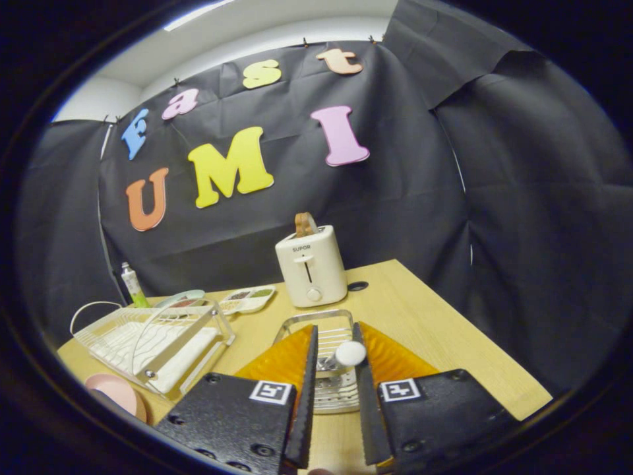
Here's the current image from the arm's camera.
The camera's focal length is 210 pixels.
the cream toaster seen at <311, 266> observed depth	40.0 cm
sensor-to-pixel <484, 266> distance	63.0 cm
range to pixel <493, 129>	38.9 cm
Euclidean distance the cream toaster seen at <311, 266> to pixel <334, 113>	72.2 cm
